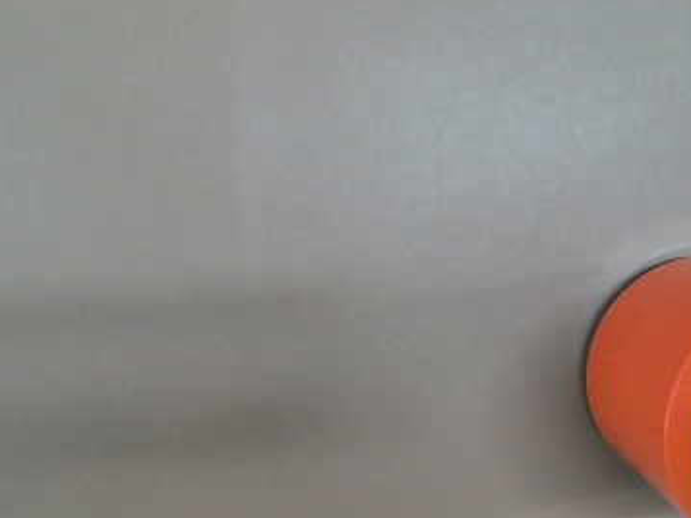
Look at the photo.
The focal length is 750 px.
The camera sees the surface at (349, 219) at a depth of 585 mm.
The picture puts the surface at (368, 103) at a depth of 577 mm.
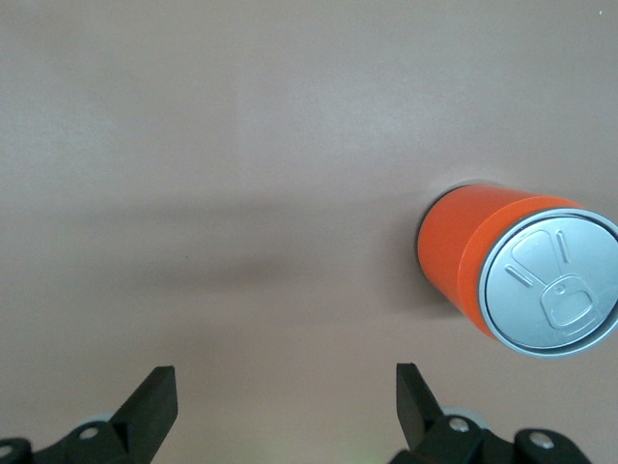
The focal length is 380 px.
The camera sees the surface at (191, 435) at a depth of 657 mm.
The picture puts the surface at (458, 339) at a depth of 620 mm.
